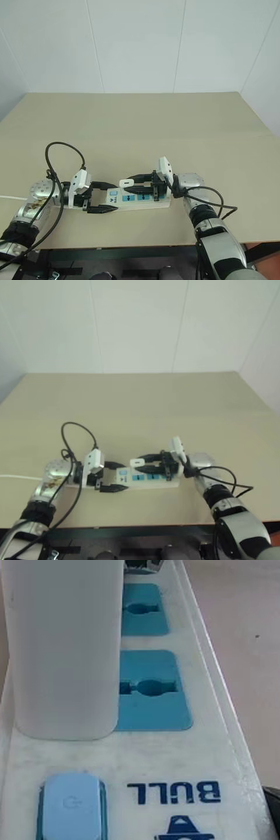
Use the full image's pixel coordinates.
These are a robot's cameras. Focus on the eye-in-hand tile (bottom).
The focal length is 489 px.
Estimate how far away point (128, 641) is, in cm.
14.1
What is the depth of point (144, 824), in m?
0.09
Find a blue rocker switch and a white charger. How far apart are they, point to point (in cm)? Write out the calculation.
Blue rocker switch: pixel (71, 818), depth ~ 9.0 cm
White charger: pixel (63, 606), depth ~ 8.9 cm
Offset across the image ~ 3.9 cm
Depth offset = 9.0 - 8.9 = 0.1 cm
Total distance = sqrt(offset across the image**2 + depth offset**2) = sqrt(3.9**2 + 0.1**2) = 3.9 cm
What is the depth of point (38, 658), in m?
0.10
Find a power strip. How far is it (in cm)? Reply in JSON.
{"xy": [196, 728], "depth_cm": 11.3}
